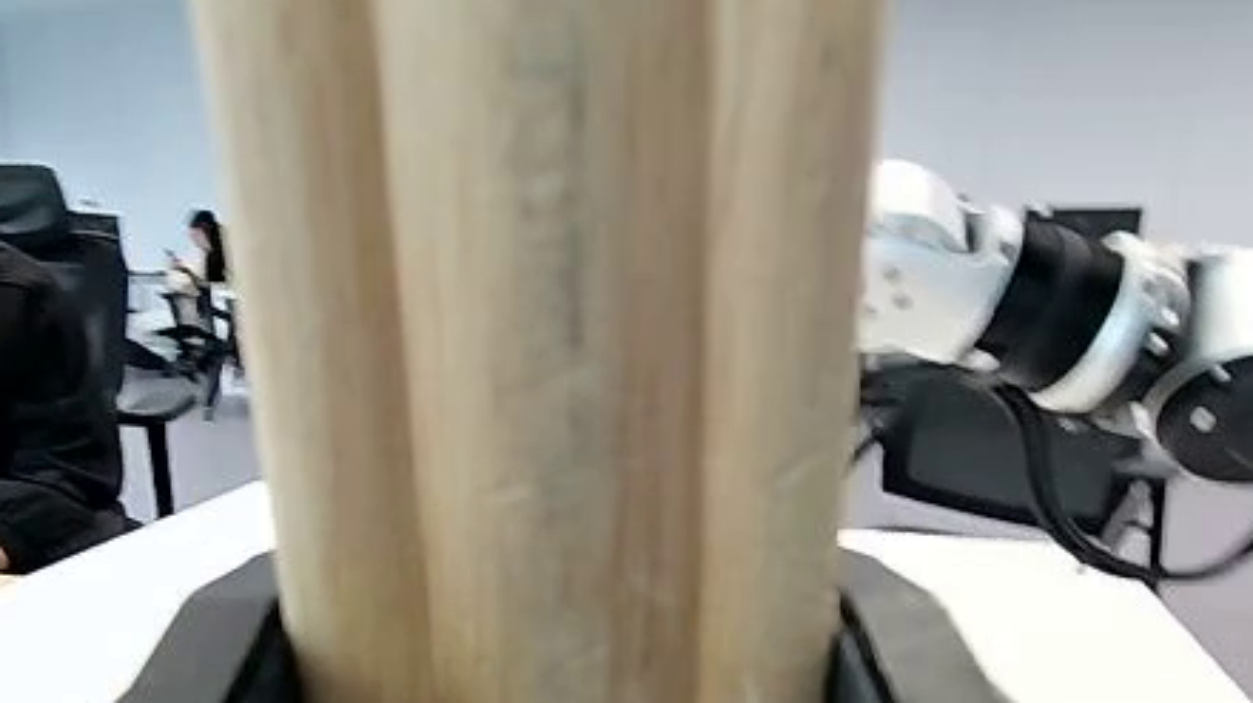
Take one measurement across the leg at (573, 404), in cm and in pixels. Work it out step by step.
Actual span ≈ 4.4 cm
Endpoints: (257, 404), (850, 404)
Span in the image = 850 - 257 = 593 px
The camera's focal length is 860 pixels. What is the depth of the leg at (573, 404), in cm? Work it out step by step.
Distance from the camera = focal length * actual span / span in the image = 860 * 4.4 / 593 = 6.4 cm
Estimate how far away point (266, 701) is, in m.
0.067
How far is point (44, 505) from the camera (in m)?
1.085
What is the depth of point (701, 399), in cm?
6.2
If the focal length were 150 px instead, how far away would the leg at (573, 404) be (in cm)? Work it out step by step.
Distance from the camera = focal length * actual span / span in the image = 150 * 4.4 / 593 = 1.1 cm
